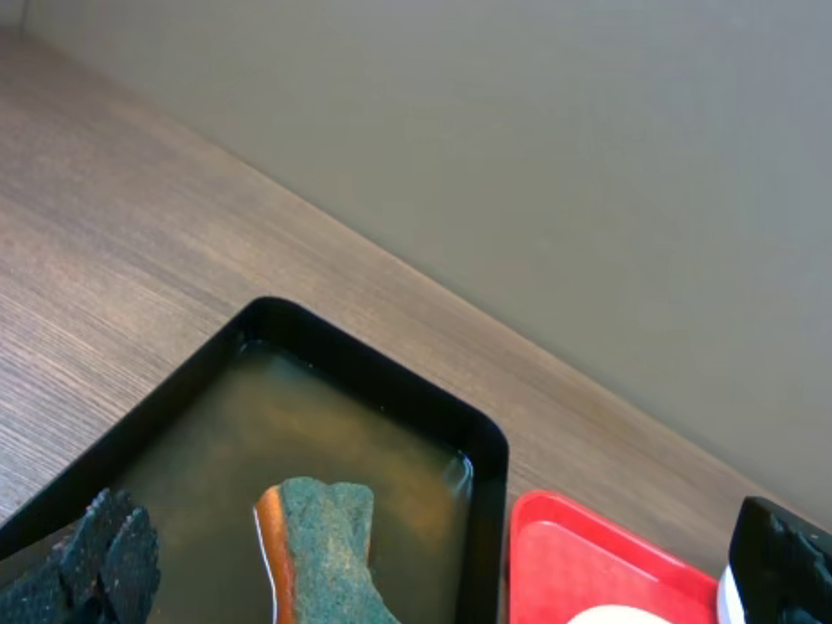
end effector tip to the tray located at (x=288, y=403) distance: 28.2 centimeters
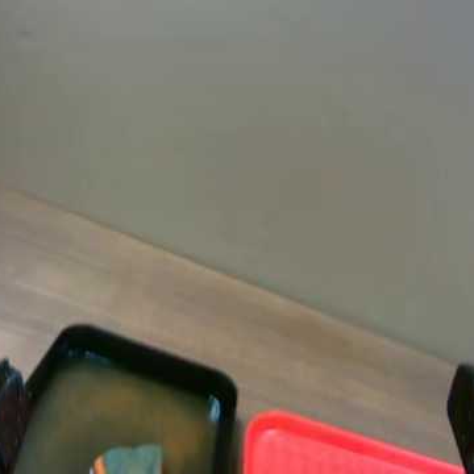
end effector tip to the red tray located at (x=294, y=445) distance: 40.6 centimeters
